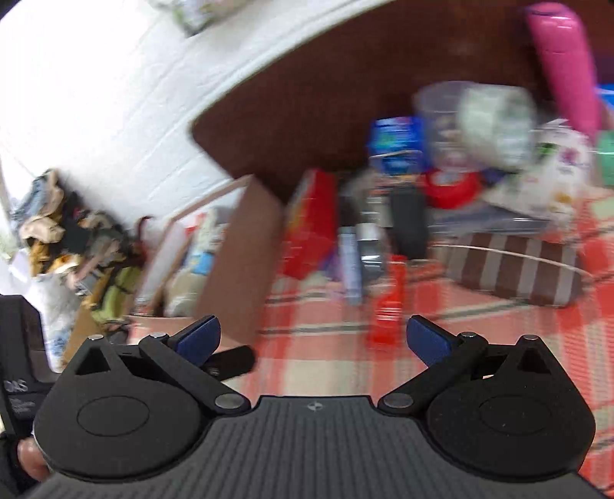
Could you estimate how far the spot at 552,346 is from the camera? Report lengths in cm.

18.5 cm

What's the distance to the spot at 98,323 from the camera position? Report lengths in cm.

78.5 cm

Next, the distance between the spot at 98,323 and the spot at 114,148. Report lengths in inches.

25.9 in

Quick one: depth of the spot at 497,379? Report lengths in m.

0.056 m

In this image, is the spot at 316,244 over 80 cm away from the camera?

nope

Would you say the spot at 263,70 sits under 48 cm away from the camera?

yep

